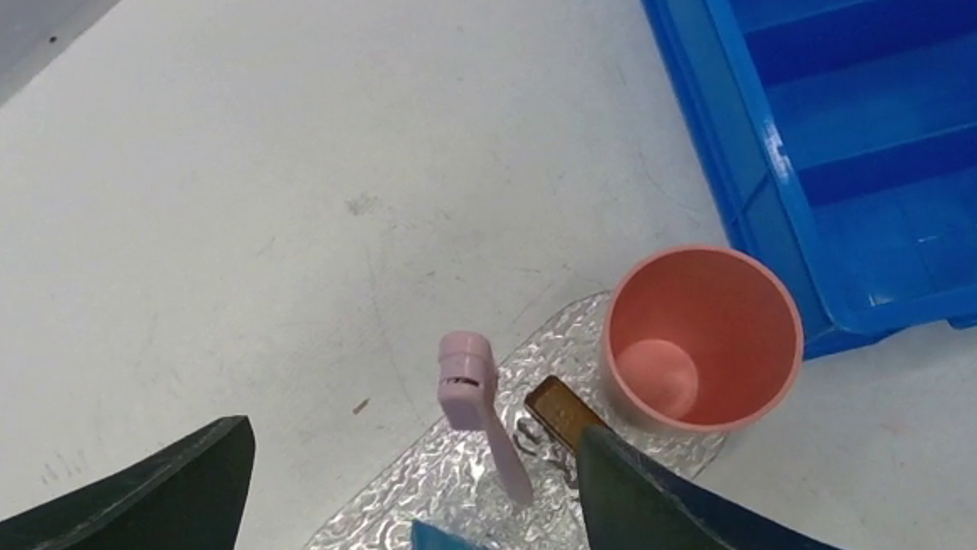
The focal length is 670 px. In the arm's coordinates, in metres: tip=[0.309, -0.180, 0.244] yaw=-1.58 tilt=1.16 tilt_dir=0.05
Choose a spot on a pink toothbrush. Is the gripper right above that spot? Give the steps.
Pink toothbrush: at (468, 370)
Spot straight below the gripper: (480, 503)
Error right in the picture ~ 0.010 m
Error up in the picture ~ 0.025 m
Picture right, in the arm's axes = (cos(yaw), sin(yaw)) = (cos(-1.58), sin(-1.58)) = (-0.009, -1.000)
Picture up, in the arm's axes = (-sin(yaw), cos(yaw)) = (1.000, -0.009)
Move = error right * picture right + error up * picture up = 0.010 * (-0.009, -1.000) + 0.025 * (1.000, -0.009) = (0.025, -0.010) m
Target = tip + move = (0.309, -0.180) + (0.025, -0.010) = (0.334, -0.190) m
Distance to move = sqrt(0.025**2 + (-0.010)**2) = 0.027 m
Lined up (within 0.02 m)? 0.027 >= 0.02, so no
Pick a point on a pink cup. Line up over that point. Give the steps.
Pink cup: at (701, 338)
Spot straight below the gripper: (480, 503)
Error right in the picture ~ 0.117 m
Error up in the picture ~ 0.083 m
Picture right, in the arm's axes = (cos(yaw), sin(yaw)) = (cos(-1.58), sin(-1.58)) = (-0.009, -1.000)
Picture up, in the arm's axes = (-sin(yaw), cos(yaw)) = (1.000, -0.009)
Move = error right * picture right + error up * picture up = 0.117 * (-0.009, -1.000) + 0.083 * (1.000, -0.009) = (0.082, -0.118) m
Target = tip + move = (0.309, -0.180) + (0.082, -0.118) = (0.391, -0.298) m
Distance to move = sqrt(0.082**2 + (-0.118)**2) = 0.144 m
Lined up before the move (within 0.02 m)? 0.144 >= 0.02, so no
